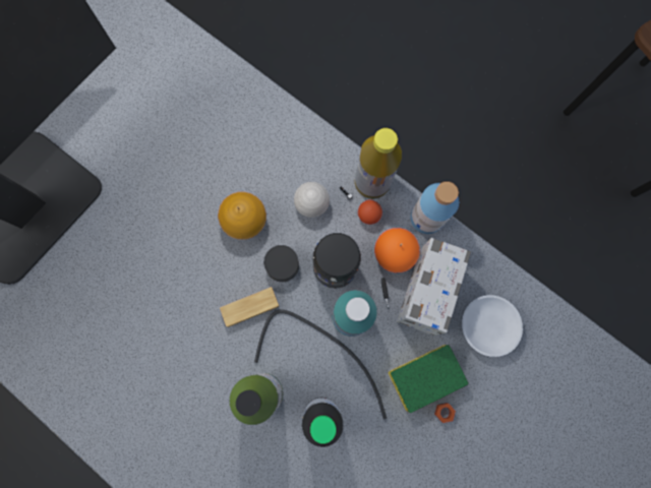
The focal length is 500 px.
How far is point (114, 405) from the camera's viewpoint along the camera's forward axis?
75.0 centimetres

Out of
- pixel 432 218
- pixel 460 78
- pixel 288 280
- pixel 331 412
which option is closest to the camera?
pixel 331 412

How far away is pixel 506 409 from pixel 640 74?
1732mm

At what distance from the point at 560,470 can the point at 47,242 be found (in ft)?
2.821

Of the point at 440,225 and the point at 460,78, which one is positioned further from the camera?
the point at 460,78

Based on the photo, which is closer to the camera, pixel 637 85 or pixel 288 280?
pixel 288 280

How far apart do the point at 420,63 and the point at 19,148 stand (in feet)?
4.862

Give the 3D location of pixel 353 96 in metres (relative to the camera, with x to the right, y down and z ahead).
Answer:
(0.105, -0.553, 1.870)

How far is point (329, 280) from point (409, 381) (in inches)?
7.61

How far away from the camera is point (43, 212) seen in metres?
0.804

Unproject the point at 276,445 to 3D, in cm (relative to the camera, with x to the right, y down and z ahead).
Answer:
(-7.3, 29.9, 74.1)

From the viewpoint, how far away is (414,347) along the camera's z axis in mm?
777

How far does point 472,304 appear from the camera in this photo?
0.774m

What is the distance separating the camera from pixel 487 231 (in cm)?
176.1

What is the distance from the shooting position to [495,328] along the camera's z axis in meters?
0.781

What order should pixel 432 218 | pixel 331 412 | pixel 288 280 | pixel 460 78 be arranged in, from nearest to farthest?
pixel 331 412 < pixel 432 218 < pixel 288 280 < pixel 460 78

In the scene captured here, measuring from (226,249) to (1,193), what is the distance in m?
0.326

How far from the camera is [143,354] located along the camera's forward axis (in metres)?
0.767

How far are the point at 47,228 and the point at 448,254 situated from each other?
62.7cm

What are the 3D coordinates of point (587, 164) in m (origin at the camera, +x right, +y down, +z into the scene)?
(0.955, -0.291, 1.825)

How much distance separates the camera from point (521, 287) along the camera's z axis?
2.627 ft

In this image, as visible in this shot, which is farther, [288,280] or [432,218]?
[288,280]

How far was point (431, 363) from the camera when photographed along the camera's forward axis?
2.441 feet
